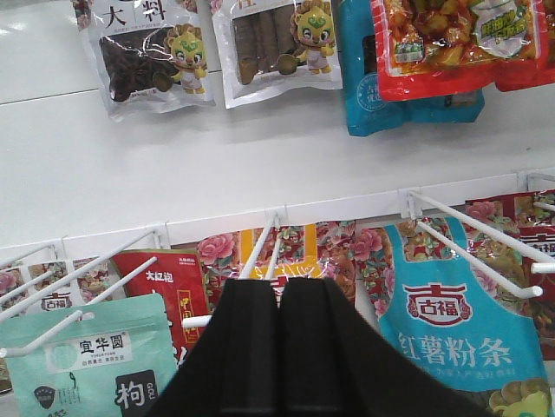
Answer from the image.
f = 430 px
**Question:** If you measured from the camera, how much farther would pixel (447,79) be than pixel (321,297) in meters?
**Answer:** Approx. 0.242 meters

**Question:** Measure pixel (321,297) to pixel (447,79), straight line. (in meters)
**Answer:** Approx. 0.298 meters

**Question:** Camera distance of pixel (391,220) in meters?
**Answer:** Approx. 0.534 meters

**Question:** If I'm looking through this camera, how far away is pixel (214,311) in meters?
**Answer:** Approx. 0.098 meters

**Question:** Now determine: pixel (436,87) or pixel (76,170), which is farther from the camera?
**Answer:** Pixel (76,170)

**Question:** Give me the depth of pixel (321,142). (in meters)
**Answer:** Approx. 0.543 meters

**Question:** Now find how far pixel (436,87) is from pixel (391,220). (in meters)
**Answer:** Approx. 0.219 meters

